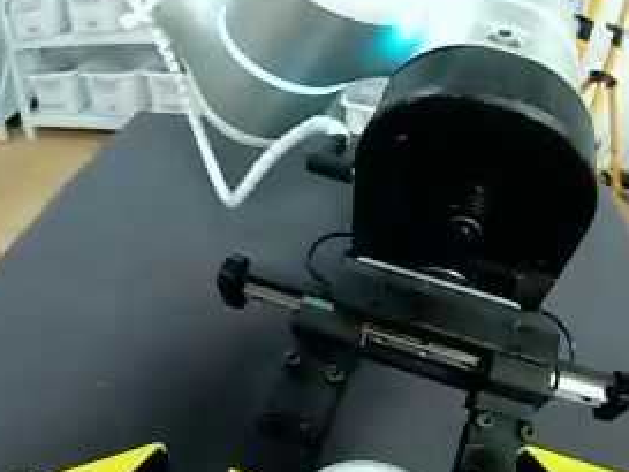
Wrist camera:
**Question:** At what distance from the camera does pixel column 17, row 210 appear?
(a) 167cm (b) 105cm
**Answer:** a

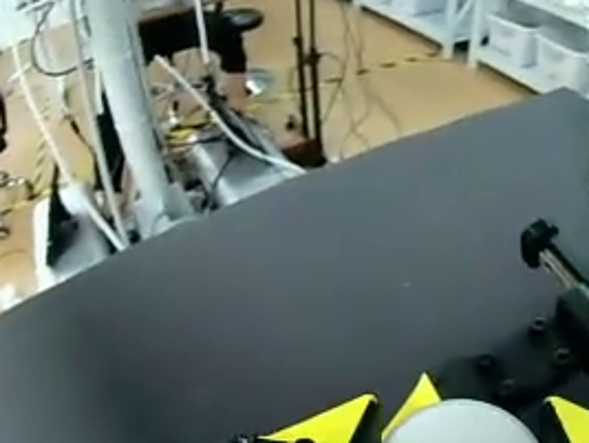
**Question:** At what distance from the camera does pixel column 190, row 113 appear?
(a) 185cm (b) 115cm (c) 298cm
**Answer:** a

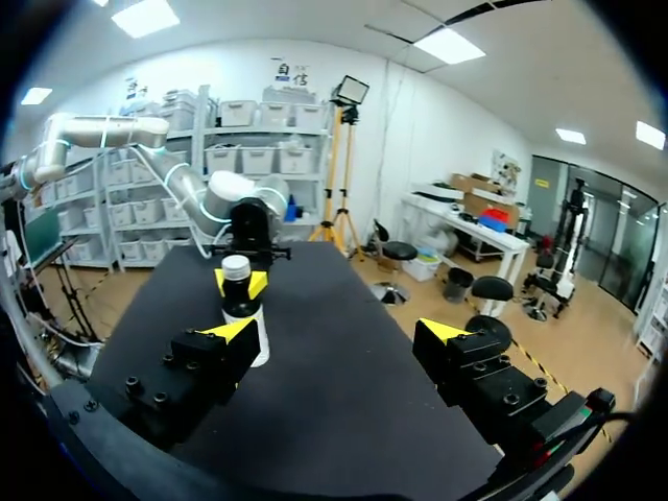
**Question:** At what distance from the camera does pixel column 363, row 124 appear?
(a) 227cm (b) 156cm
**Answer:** a

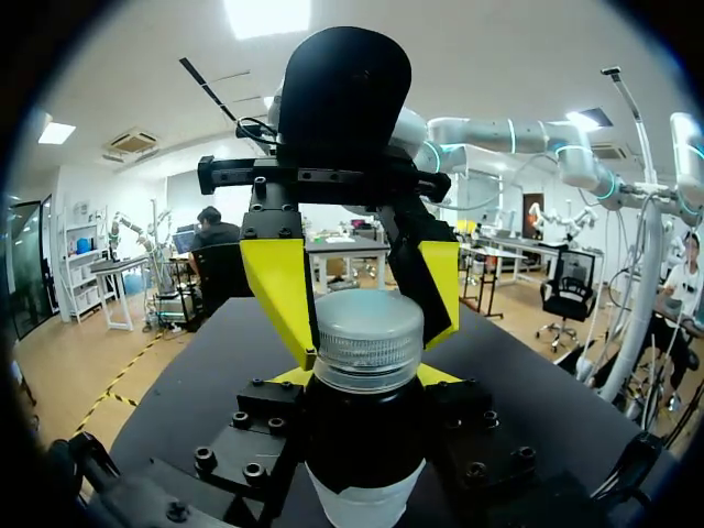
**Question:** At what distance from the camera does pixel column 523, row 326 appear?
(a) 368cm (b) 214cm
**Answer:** b

